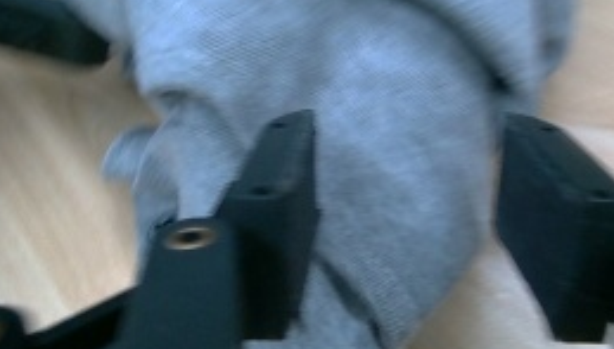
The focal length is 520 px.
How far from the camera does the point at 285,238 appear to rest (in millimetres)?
78

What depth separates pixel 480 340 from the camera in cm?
14.0

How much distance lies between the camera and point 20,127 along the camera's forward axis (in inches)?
9.46

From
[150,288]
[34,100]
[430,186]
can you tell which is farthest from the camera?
[34,100]

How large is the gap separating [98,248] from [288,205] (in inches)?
5.41

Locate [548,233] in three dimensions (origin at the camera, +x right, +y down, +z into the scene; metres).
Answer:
(0.038, 0.009, 0.077)

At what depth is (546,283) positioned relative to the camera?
0.261 ft

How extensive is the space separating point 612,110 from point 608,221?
0.118 m

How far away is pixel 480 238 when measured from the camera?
5.51 inches

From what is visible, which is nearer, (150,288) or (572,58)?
(150,288)

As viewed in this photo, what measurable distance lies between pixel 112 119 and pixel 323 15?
0.123m

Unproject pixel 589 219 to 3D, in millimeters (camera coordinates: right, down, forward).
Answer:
(39, 6, 68)

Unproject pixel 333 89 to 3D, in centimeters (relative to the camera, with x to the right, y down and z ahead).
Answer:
(0.7, -2.3, 13.5)

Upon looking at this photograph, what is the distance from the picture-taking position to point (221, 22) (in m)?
0.135

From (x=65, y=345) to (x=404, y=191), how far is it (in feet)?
0.256

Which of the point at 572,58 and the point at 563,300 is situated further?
the point at 572,58

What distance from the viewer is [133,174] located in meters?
0.197

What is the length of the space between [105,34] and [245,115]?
63mm

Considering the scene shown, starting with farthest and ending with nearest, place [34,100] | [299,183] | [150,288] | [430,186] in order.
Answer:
[34,100], [430,186], [299,183], [150,288]

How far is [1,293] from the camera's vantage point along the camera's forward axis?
7.67 inches

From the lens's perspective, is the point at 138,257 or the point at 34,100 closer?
the point at 138,257

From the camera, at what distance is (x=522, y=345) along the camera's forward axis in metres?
0.136

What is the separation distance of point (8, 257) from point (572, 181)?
0.198 m
